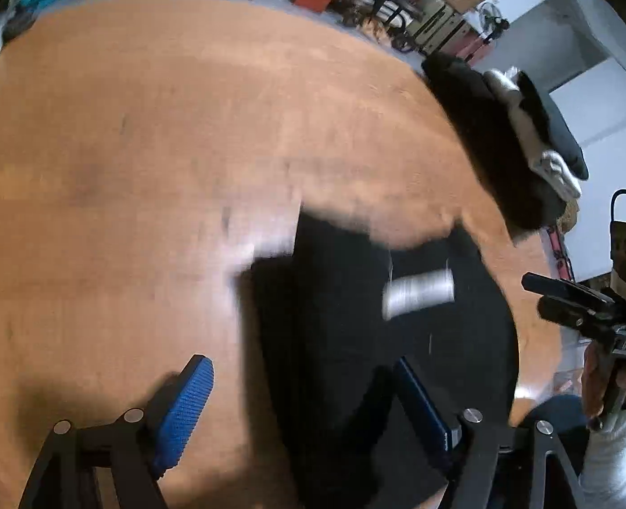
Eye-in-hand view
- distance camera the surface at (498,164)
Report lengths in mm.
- That's 460mm.
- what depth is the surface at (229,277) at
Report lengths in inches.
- 6.6in from the camera.
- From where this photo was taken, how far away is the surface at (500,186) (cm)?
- Its depth is about 45.6cm.
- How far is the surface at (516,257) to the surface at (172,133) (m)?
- Around 0.542m, point to point.
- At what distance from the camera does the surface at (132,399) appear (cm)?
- It's about 11.4cm away.
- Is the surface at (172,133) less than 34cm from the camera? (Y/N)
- Y
